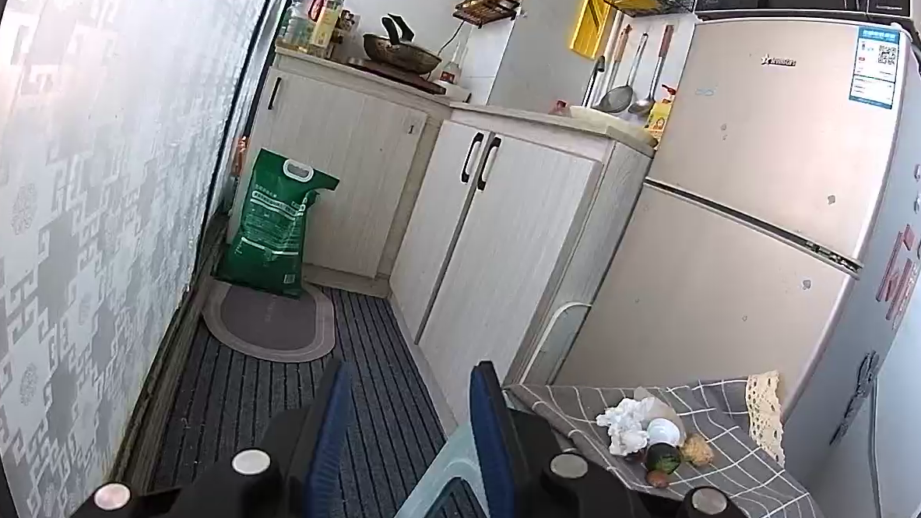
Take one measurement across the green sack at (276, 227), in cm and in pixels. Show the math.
True size ≈ 41.0 cm
Endpoints: (255, 288), (300, 163)
Apparent size = √((300 − 255)² + (288 − 163)²) = 133 px
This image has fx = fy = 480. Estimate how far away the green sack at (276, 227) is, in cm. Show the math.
Depth = focal length × true size ÷ apparent size = 480 × 41.0 ÷ 133 = 148.0 cm
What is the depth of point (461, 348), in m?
1.03
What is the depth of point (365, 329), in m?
1.42
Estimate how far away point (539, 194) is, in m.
0.88
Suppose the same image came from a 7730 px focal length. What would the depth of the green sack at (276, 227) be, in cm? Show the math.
Depth = focal length × true size ÷ apparent size = 7730 × 41.0 ÷ 133 = 2382.9 cm
